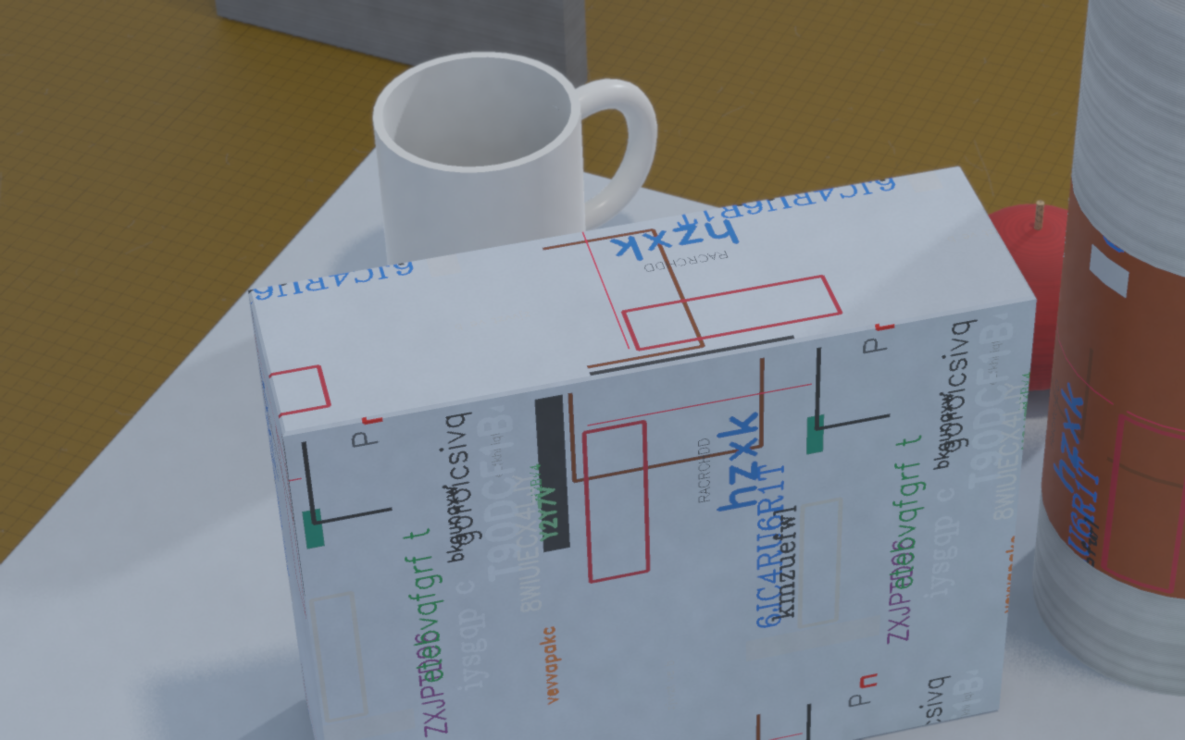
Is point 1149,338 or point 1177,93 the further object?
point 1149,338

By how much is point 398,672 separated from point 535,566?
0.049m

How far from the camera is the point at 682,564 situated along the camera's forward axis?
76.3cm

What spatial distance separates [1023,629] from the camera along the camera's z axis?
2.817 feet

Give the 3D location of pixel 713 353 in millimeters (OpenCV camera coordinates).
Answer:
(31, -4, 719)

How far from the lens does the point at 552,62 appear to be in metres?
2.392

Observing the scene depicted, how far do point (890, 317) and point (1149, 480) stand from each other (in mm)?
108

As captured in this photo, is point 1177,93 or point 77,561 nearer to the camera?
point 1177,93

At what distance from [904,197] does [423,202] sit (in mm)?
207

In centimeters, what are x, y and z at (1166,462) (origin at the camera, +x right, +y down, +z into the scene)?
(15.8, 2.5, 78.0)

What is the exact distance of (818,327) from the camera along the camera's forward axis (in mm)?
725

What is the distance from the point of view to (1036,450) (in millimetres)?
919

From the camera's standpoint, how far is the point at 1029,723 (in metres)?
0.830

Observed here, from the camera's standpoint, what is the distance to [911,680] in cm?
81.6

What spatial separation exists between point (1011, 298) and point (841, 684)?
13.8 cm

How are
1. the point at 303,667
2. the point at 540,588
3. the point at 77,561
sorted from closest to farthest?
the point at 540,588 → the point at 303,667 → the point at 77,561

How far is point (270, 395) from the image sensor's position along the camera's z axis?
725mm

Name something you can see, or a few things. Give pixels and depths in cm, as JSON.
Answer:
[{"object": "mug", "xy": [491, 130], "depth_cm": 97.4}]
